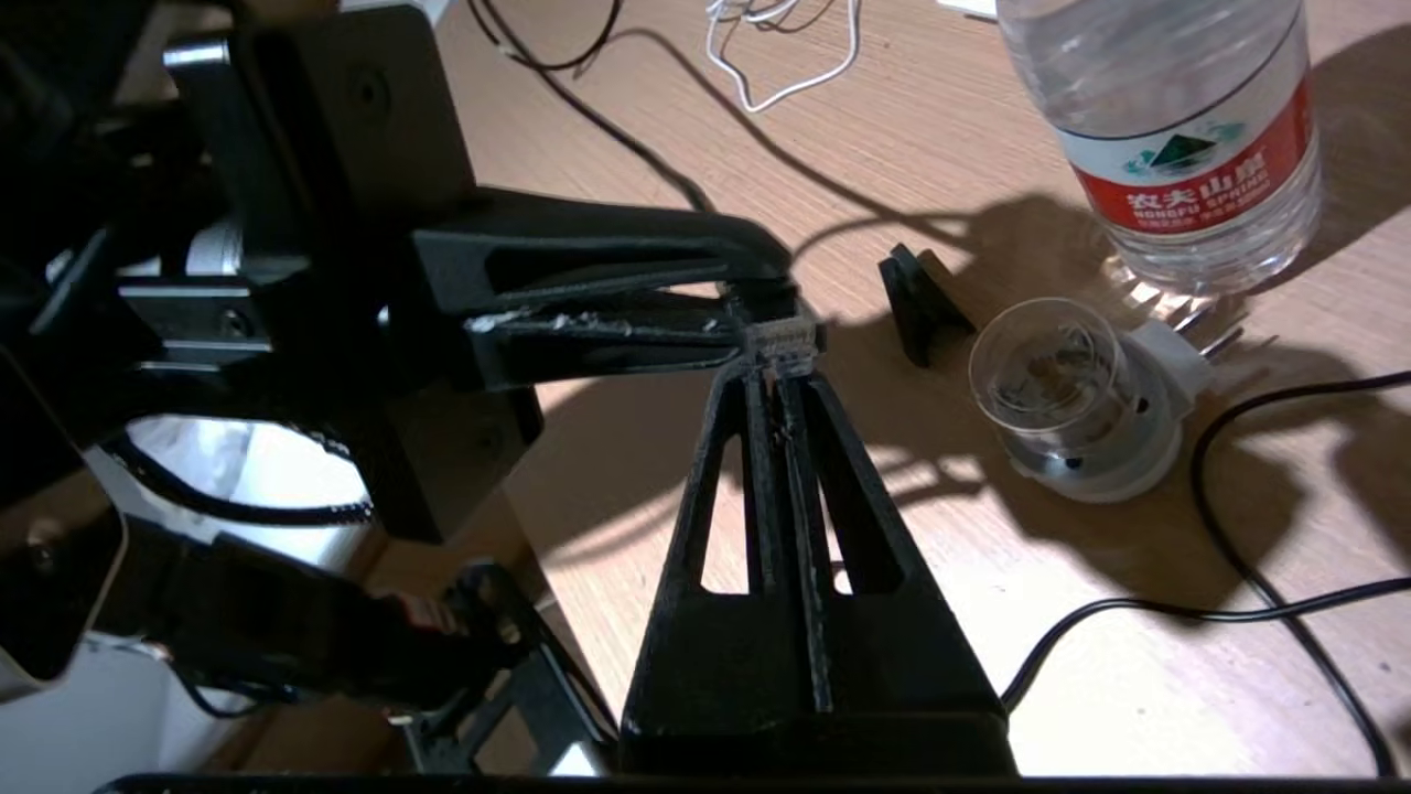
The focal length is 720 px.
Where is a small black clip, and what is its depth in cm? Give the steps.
Pixel: (923, 310)
Endpoints: (895, 322), (938, 286)
Size in the image = √((938 - 895)² + (322 - 286)²) = 56 px
Physical size ≈ 2.6 cm
Distance = focal length · physical size / size in the image = 720 · 2.6 / 56 = 33.4 cm
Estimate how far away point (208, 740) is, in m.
1.512
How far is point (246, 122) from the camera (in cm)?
12.4
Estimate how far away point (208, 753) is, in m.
1.505
